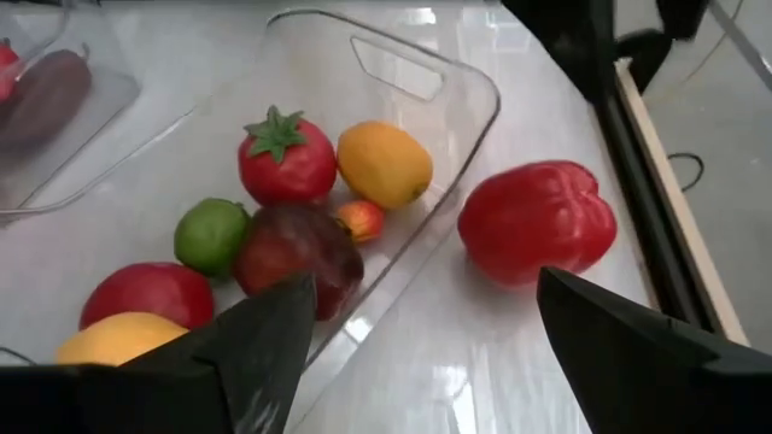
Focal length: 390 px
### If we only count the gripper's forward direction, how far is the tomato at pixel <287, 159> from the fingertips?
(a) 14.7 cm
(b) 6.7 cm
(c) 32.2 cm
(a) 14.7 cm

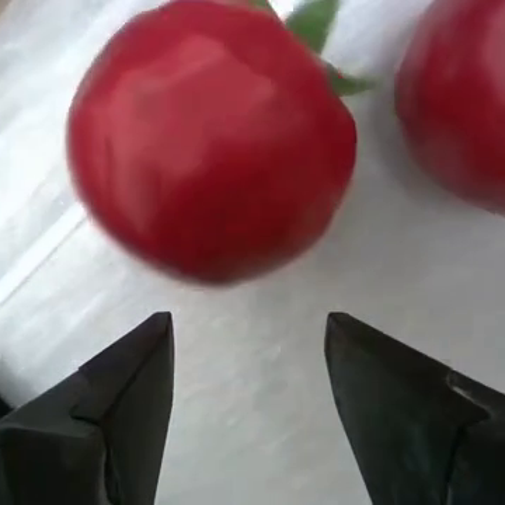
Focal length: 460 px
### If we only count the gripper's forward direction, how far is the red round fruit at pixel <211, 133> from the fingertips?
1.5 cm

